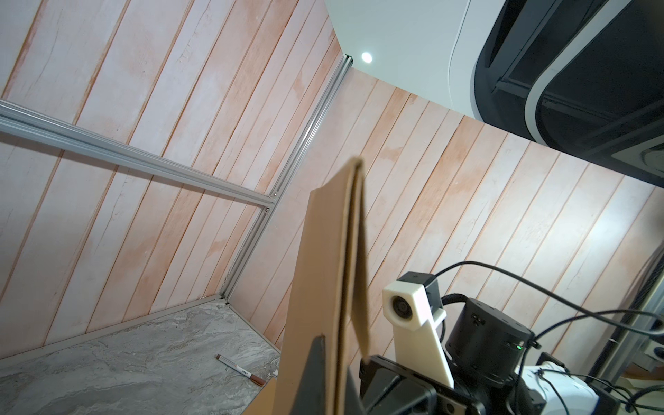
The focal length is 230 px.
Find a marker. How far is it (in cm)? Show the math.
Position in the image: (222, 359)
Opposite edges: (216, 356), (264, 384)
Size in the image = sqrt((264 - 216)**2 + (384 - 356)**2) = 56 px
Actual size ~ 14.1 cm
Depth = focal length * actual size / size in the image = 230 * 14.1 / 56 = 57.9 cm
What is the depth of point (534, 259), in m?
0.66
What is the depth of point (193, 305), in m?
0.72
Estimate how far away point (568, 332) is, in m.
0.62
